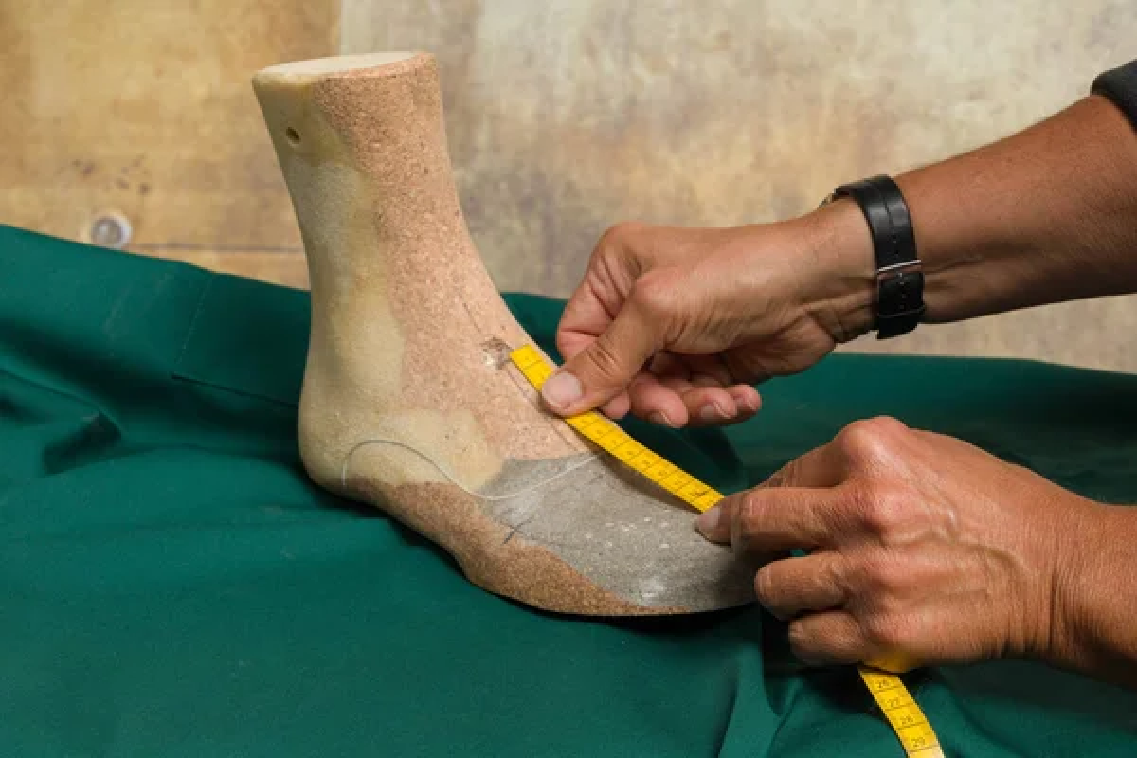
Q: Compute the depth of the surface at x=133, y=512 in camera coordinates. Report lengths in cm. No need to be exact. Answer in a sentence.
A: From the viewpoint of this photo, the surface at x=133, y=512 is 82 cm away.
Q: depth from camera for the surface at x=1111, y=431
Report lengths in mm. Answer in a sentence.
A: From the lens, the surface at x=1111, y=431 is about 953 mm away.
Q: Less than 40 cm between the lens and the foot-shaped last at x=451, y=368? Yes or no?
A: no
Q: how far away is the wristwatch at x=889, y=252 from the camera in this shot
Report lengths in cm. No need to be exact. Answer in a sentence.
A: From where the picture was taken, the wristwatch at x=889, y=252 is about 88 cm away.
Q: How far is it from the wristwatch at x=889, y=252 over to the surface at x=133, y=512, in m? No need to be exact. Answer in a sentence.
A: As the crow flies, the wristwatch at x=889, y=252 to the surface at x=133, y=512 is 0.35 m.
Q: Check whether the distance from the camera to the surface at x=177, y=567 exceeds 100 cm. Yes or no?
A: no
